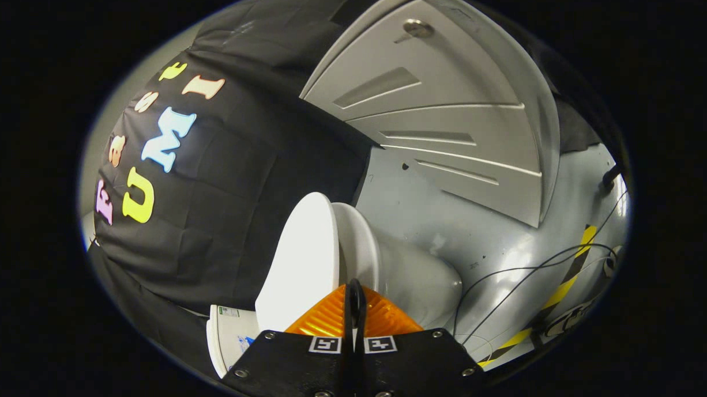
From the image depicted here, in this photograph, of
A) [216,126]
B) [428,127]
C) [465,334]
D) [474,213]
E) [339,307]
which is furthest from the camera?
[216,126]

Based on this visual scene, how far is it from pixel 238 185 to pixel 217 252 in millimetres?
416

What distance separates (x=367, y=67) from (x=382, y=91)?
0.047 meters

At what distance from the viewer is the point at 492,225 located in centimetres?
40.9

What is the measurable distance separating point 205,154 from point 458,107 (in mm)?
1032

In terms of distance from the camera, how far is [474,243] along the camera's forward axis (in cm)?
43.0

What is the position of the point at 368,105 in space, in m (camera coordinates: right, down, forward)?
(0.021, -0.158, 0.245)

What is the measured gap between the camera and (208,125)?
2.282ft

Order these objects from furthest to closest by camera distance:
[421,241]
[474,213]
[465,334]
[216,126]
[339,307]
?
[216,126] > [421,241] > [474,213] > [465,334] > [339,307]

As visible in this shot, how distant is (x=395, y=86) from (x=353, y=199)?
0.961m

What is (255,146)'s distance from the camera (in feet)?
2.768

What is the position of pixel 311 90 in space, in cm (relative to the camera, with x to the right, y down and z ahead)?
(-7.3, -21.7, 27.4)

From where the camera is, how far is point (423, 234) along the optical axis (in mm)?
576

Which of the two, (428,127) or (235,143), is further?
(235,143)

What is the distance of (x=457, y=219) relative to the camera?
1.651 feet

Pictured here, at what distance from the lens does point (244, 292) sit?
0.810 meters

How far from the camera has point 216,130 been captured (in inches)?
28.54

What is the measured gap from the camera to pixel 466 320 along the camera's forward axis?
1.053 feet

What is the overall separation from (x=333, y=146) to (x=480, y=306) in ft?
3.582

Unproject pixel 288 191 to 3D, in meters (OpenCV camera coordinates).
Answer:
(-0.341, -0.044, 0.944)

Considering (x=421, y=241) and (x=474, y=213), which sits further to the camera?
(x=421, y=241)

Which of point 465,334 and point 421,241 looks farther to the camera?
point 421,241

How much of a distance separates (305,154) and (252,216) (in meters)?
0.469
